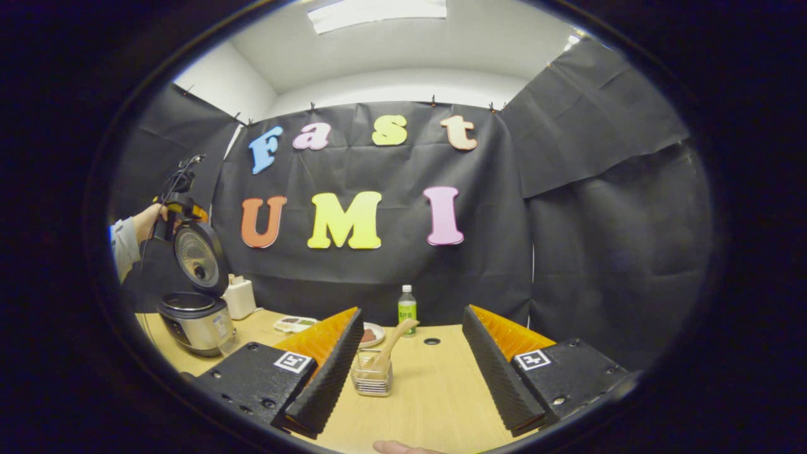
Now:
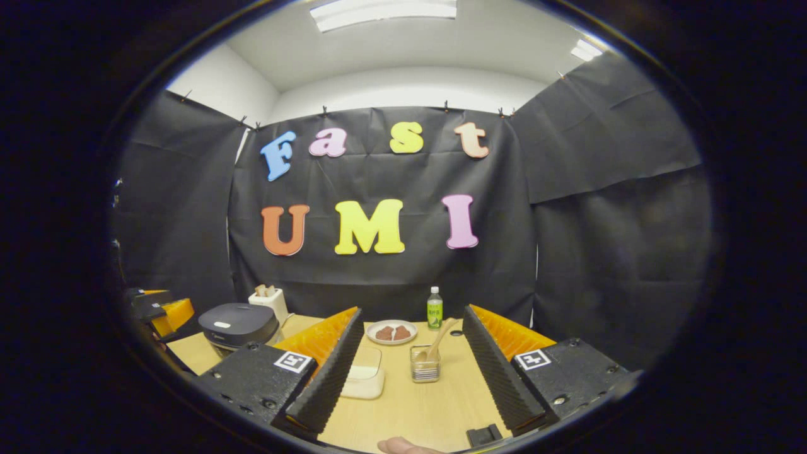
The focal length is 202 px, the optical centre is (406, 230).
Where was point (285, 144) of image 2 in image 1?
[272, 138]
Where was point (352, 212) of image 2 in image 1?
[328, 204]
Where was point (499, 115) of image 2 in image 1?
[489, 109]
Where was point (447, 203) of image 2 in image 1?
[430, 195]
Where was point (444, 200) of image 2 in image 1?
[425, 192]
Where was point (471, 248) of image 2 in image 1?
[456, 246]
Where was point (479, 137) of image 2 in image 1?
[467, 130]
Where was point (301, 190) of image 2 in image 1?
[281, 182]
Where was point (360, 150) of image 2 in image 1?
[342, 143]
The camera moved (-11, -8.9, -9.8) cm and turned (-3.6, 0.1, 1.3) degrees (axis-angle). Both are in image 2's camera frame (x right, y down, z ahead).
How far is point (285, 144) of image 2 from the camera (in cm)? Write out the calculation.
In image 1: (272, 138)
Lens distortion: too large to triangulate
Estimated depth ≈ 104.7 cm
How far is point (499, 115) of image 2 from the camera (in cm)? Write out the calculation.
In image 1: (489, 109)
Lens distortion: too large to triangulate
Estimated depth ≈ 111.9 cm
